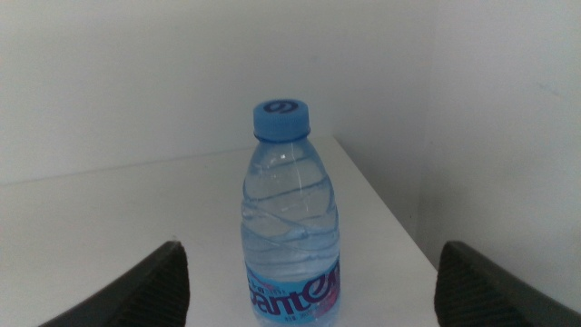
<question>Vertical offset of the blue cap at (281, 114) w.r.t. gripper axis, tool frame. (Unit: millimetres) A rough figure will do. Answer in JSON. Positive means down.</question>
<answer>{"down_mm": -20}</answer>
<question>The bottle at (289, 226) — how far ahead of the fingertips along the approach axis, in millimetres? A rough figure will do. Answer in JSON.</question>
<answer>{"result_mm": 113}</answer>
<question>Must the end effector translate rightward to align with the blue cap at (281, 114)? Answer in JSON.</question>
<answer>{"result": false}</answer>
